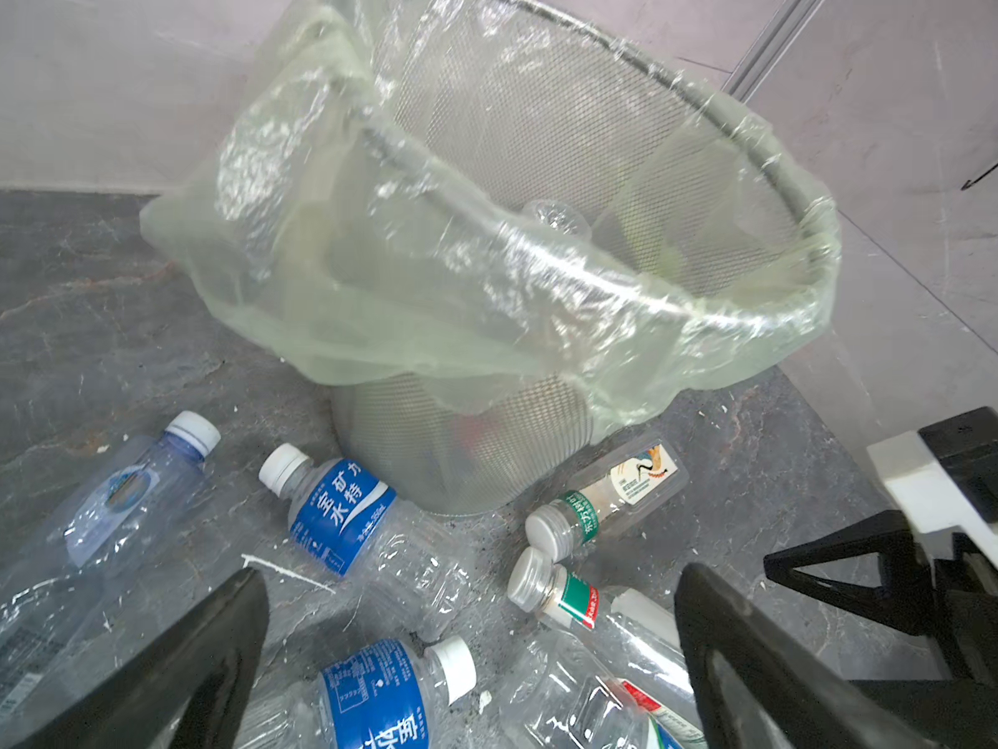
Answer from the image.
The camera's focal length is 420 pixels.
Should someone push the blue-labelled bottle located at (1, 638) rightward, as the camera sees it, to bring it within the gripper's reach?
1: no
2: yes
2
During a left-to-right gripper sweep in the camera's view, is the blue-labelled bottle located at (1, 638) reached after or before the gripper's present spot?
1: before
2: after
1
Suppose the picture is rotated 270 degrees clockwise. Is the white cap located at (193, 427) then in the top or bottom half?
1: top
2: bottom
2
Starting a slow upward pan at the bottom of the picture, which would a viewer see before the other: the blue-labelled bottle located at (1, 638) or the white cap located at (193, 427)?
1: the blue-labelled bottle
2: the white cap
1
